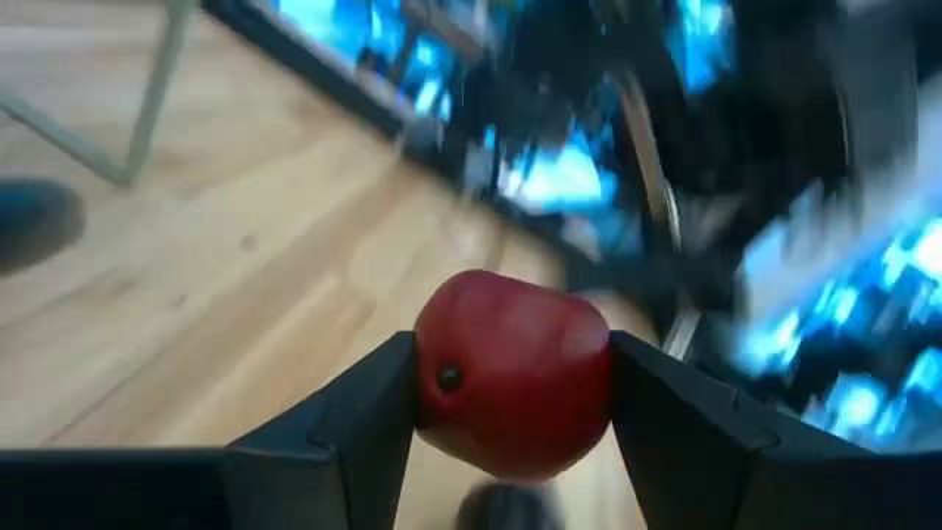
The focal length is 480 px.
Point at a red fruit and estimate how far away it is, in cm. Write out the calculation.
Location: (511, 337)
Edges: (513, 280), (513, 479)
Size in pixels = 479 - 280 = 199 px
Actual size ~ 4.2 cm
Distance = focal length * actual size / size in pixels = 480 * 4.2 / 199 = 10.1 cm
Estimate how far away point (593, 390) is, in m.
0.096
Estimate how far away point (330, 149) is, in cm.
52.3
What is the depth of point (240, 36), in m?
0.615
